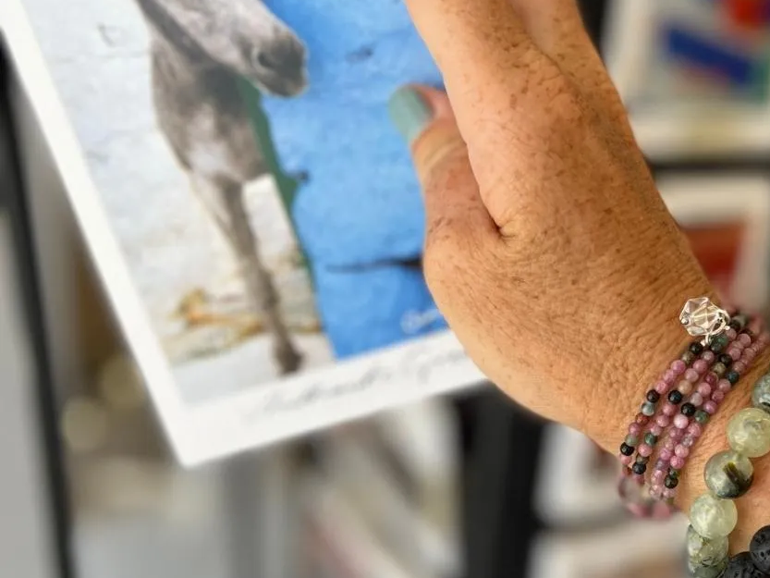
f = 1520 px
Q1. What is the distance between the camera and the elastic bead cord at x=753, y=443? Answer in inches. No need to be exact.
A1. About 13 in from the camera.

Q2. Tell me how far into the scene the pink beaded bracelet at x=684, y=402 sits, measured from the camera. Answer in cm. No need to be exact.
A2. Maybe 34 cm.

